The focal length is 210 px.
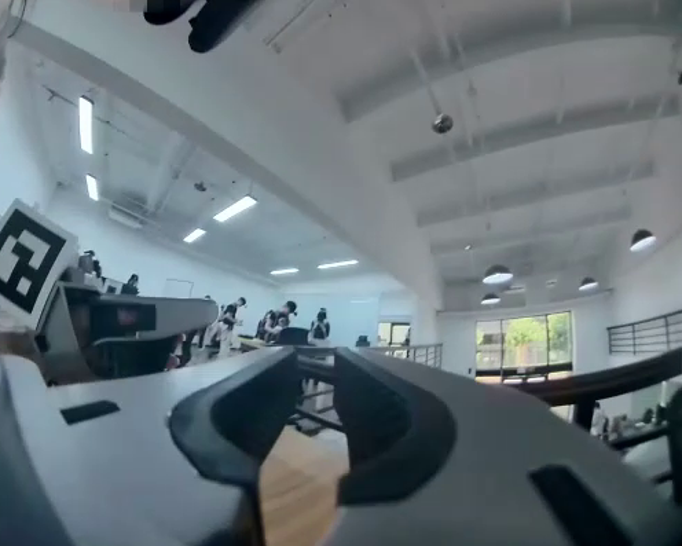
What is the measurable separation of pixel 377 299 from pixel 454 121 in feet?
13.08

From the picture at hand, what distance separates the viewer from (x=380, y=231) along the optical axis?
2.69 m

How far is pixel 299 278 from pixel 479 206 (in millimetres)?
4821

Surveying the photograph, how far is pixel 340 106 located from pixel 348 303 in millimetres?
4328

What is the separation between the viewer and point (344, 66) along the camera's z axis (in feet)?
5.21

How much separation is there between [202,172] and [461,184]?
4508mm

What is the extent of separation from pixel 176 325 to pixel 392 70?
2.71 m

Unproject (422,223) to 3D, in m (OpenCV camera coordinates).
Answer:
(1.610, -0.936, 3.909)

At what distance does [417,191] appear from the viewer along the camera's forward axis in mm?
3378

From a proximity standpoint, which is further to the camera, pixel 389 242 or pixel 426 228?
pixel 426 228

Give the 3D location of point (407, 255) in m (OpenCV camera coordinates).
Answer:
(1.141, -0.292, 3.512)

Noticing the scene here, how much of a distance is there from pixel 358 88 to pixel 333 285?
4.64 metres

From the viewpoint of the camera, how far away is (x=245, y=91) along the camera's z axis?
43.84 inches

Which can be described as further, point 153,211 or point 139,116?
point 153,211

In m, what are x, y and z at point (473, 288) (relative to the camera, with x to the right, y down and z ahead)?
(3.571, 0.458, 5.255)

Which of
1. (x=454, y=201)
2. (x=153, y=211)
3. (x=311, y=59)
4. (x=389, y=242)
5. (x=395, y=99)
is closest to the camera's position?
(x=311, y=59)

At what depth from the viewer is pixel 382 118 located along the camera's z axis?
2.19 metres

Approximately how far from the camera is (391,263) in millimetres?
2927

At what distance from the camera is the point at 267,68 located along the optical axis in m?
1.25

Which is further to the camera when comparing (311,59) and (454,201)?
(454,201)

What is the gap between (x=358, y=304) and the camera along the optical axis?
5292mm

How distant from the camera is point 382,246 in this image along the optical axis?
2720 millimetres

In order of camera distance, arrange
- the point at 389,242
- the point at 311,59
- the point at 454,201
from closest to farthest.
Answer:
the point at 311,59 < the point at 389,242 < the point at 454,201
